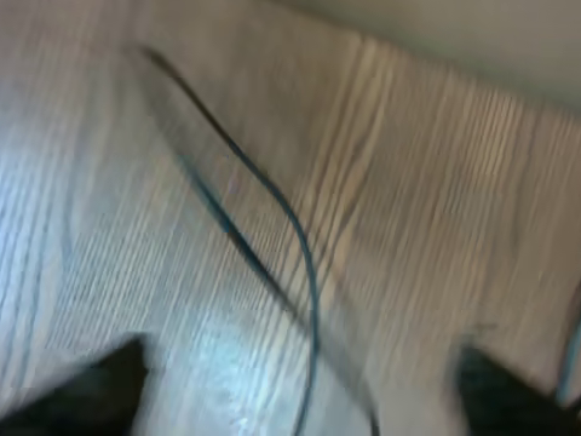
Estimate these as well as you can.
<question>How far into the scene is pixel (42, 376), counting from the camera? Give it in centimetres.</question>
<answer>Close to 24.4 centimetres.</answer>
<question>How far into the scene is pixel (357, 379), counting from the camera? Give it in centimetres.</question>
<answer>Close to 26.5 centimetres.</answer>
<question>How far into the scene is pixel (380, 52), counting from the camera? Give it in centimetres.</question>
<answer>Close to 26.3 centimetres.</answer>
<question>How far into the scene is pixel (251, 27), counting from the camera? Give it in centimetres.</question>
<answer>Close to 25.4 centimetres.</answer>
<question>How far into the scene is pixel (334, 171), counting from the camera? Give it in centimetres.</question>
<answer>Close to 26.1 centimetres.</answer>
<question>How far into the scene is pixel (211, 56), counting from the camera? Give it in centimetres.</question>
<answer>Close to 25.2 centimetres.</answer>
